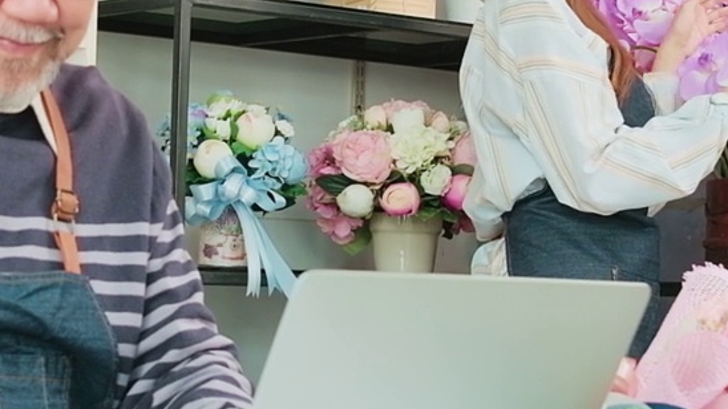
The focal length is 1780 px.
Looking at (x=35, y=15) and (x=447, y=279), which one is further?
(x=35, y=15)

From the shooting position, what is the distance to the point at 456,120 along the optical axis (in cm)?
351

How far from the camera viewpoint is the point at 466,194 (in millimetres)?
3051

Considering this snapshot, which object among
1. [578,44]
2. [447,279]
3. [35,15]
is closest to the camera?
[447,279]

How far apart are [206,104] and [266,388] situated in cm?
213

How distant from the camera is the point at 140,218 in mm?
1575

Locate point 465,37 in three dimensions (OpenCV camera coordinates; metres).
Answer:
(0.19, -0.31, 3.32)

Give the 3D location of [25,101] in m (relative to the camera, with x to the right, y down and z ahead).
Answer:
(-0.29, -0.09, 1.48)

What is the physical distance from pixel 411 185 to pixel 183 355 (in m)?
1.68

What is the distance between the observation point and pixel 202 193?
3.01 meters

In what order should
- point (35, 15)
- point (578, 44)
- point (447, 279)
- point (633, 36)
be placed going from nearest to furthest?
point (447, 279), point (35, 15), point (578, 44), point (633, 36)

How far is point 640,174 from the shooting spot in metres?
2.74

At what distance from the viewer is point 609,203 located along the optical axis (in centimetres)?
275

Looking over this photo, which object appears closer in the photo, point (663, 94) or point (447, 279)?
point (447, 279)

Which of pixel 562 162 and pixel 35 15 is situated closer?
pixel 35 15

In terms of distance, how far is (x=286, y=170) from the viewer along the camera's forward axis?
10.1ft

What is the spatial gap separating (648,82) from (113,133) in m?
1.66

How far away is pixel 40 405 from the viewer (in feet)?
4.63

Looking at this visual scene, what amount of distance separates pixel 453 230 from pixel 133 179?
70.1 inches

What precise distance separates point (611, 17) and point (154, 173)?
1812mm

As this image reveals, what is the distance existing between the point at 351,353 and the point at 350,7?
2.16 meters

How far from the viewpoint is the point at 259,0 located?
9.72 ft

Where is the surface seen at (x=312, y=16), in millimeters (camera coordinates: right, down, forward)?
(-87, -322, 3041)
